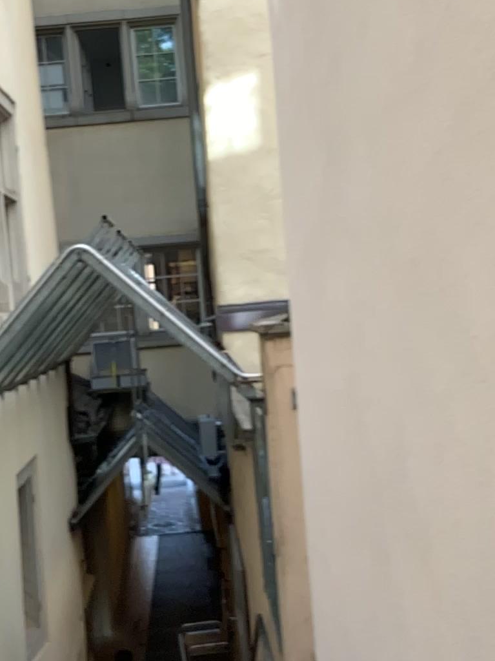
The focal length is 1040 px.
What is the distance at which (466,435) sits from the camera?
156 centimetres

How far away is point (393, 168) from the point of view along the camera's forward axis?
6.28 feet

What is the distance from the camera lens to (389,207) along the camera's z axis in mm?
1983

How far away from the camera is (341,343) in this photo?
2639 millimetres

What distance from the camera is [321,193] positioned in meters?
2.77

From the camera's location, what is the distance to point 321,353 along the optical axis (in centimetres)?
296

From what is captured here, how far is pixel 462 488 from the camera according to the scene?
63.6 inches

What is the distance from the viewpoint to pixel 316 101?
278 centimetres

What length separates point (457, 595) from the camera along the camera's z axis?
169 centimetres
